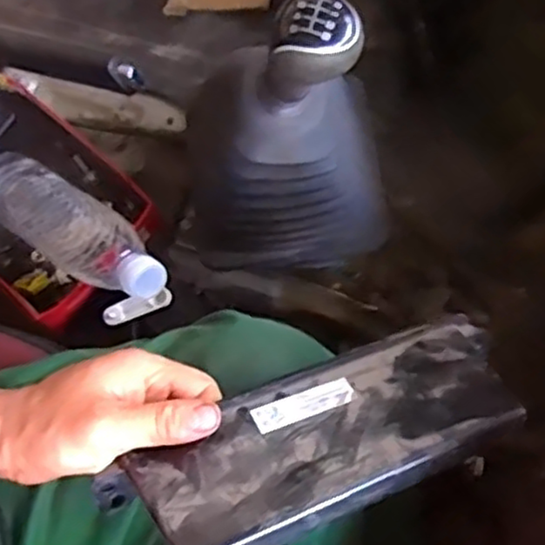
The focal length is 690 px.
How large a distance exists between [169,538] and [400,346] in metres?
0.180

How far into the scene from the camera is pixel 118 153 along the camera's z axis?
0.711 meters

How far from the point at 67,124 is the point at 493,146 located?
21.77 inches

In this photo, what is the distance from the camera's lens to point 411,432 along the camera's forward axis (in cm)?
37.2

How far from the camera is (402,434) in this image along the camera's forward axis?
14.63 inches

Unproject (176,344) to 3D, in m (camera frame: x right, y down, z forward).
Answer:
(-0.061, 0.047, 0.461)

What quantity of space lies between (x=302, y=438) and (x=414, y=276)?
0.355 meters

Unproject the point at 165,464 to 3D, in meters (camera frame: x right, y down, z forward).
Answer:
(-0.055, 0.102, 0.371)

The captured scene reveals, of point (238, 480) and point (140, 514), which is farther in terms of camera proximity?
point (140, 514)

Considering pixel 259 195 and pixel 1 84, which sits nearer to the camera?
pixel 259 195

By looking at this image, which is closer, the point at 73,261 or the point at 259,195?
the point at 259,195

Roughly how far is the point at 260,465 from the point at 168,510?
51 mm

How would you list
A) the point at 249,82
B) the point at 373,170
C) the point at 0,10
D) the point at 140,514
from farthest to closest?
the point at 0,10 > the point at 373,170 > the point at 249,82 > the point at 140,514

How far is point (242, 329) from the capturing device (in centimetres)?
46.5

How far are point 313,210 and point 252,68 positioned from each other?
0.379ft

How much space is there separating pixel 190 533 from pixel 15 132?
498 millimetres

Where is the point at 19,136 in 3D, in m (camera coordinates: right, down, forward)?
(-0.239, -0.129, 0.713)

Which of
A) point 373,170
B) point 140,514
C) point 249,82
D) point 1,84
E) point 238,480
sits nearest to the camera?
point 238,480

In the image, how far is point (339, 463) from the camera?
1.174 ft

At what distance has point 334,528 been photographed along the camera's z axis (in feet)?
1.634

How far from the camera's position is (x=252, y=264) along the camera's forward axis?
58.3cm

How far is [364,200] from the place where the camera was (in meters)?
0.541

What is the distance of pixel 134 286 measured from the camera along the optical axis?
0.537 metres
